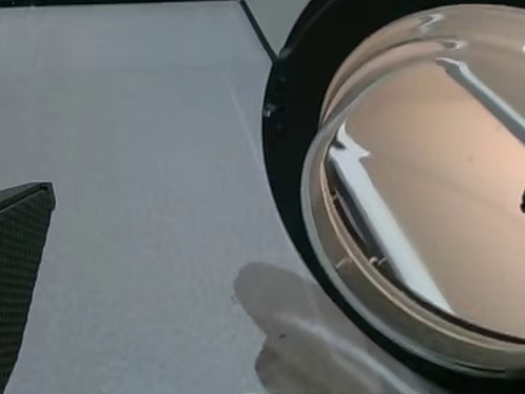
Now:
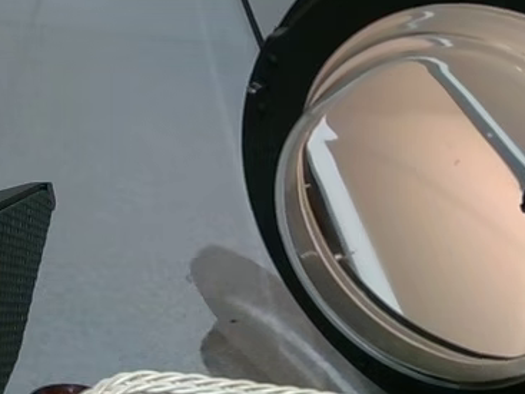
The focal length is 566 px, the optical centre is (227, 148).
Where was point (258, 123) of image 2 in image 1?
[278, 143]
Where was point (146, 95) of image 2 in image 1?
[168, 125]
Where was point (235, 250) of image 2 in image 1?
[275, 264]
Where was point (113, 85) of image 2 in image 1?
[135, 120]
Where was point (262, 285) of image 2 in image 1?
[307, 296]
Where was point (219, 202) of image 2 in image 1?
[253, 220]
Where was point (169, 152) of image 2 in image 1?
[198, 178]
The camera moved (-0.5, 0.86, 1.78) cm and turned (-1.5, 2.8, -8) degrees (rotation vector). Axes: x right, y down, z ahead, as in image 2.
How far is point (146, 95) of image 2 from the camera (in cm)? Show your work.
In image 1: (168, 125)
Lens distortion: small
Without the rotation = (168, 125) rotated by (1.5, -2.8, 8) degrees = (145, 100)
Disparity in y = 100 - 95 = 5 px, too small to triangulate
Depth ≈ 115.8 cm
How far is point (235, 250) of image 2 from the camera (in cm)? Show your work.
In image 1: (275, 264)
Lens distortion: small
Without the rotation = (275, 264) rotated by (1.5, -2.8, 8) degrees = (232, 252)
Disparity in x = 232 - 235 = -3 px, too small to triangulate
Depth ≈ 87.5 cm
